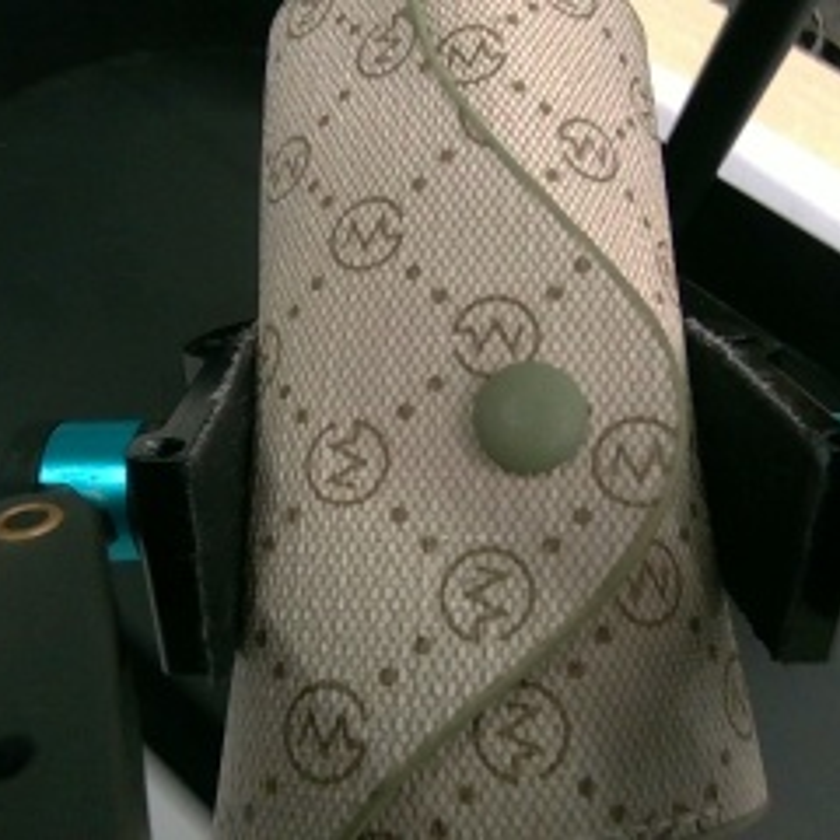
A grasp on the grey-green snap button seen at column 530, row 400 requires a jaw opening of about 1.2 cm.
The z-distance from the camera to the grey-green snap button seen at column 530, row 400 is 8.2 cm.
